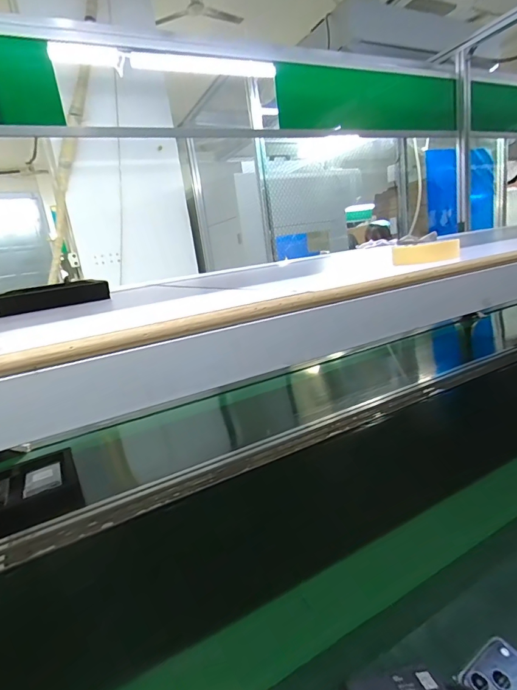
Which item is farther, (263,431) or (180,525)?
(263,431)

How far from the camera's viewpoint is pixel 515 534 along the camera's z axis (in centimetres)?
58.1

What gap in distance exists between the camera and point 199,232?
2554 millimetres

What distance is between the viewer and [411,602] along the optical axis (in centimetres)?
50.2

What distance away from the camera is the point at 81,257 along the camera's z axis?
2407mm

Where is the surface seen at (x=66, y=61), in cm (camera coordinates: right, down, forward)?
(-98.5, -145.7, 199.6)

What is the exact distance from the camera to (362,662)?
1.433 feet

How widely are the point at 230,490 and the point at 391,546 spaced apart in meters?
0.324

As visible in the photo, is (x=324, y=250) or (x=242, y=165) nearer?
(x=242, y=165)

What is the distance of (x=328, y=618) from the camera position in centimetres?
51.2

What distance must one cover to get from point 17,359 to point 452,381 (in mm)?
1227

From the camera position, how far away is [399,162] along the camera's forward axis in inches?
80.96

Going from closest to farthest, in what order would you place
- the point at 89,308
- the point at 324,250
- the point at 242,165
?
the point at 89,308 → the point at 242,165 → the point at 324,250

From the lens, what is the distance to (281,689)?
0.438 m

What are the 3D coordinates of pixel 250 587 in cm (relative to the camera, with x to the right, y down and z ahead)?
(-1.6, 48.0, 77.0)

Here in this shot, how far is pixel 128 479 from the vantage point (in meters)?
2.462

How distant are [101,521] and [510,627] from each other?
661mm

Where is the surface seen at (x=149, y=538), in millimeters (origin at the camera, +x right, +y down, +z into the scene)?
(-211, 376, 757)

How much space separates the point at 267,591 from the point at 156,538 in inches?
9.62

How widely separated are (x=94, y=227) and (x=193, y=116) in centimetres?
91.5

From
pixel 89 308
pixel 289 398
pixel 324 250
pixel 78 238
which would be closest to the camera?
pixel 89 308

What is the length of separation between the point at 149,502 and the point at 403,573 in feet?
1.569

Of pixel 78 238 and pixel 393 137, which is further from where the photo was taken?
pixel 78 238
